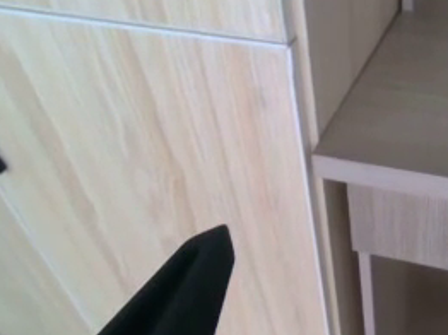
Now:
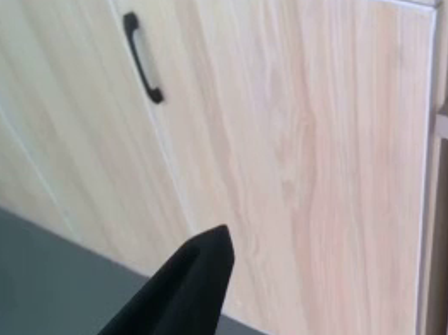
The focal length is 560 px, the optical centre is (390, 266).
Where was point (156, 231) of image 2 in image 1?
[33, 303]
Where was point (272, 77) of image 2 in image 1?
[125, 133]
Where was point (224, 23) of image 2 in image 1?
[57, 80]
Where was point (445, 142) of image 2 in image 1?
[327, 182]
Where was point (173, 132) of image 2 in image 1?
[26, 201]
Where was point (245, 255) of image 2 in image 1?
hidden
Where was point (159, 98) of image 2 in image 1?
[1, 166]
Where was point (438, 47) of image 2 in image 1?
[300, 84]
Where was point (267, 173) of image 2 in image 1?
[142, 233]
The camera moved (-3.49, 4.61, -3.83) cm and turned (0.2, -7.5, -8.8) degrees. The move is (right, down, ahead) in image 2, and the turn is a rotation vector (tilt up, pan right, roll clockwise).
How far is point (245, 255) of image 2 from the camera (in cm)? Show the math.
In image 1: hidden, so can't triangulate
Depth by eye ≈ 87.9 cm
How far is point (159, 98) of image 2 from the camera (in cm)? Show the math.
In image 1: (1, 166)
Lens distortion: too large to triangulate
Depth by eye ≈ 70.3 cm
